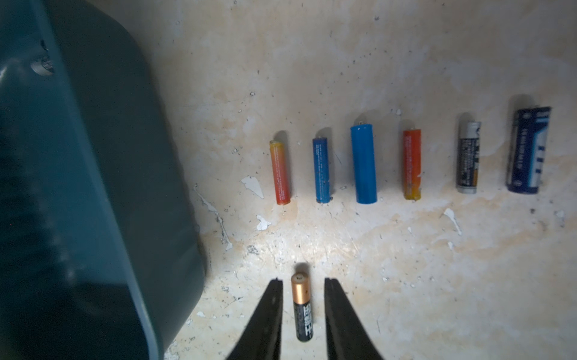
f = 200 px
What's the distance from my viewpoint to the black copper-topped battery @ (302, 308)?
It's 0.152 meters away.

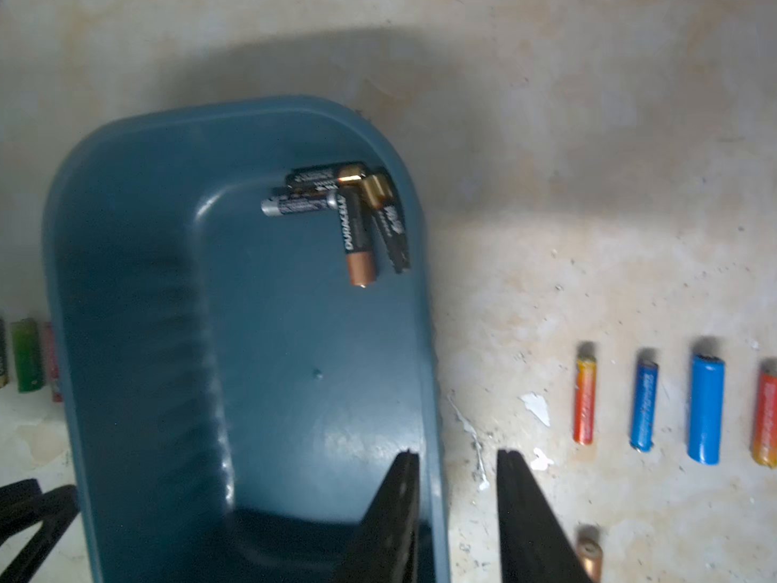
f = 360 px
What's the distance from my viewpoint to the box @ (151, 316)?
It's 0.189 meters away.

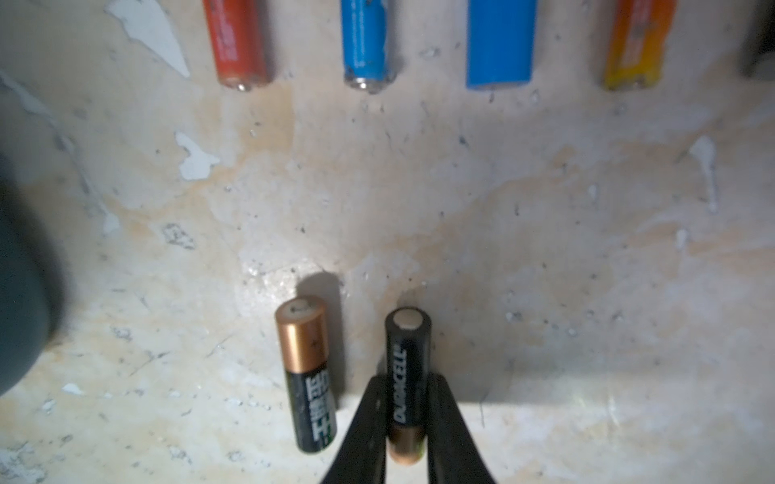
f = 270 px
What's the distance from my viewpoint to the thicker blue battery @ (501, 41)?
It's 0.054 meters away.

